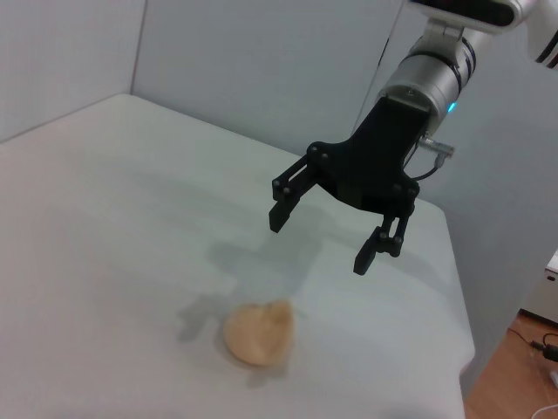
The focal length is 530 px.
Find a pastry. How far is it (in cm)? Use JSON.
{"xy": [257, 332], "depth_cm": 47.0}
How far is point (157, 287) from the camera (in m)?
0.520
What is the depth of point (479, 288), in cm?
93.7
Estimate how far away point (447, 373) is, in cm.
50.9
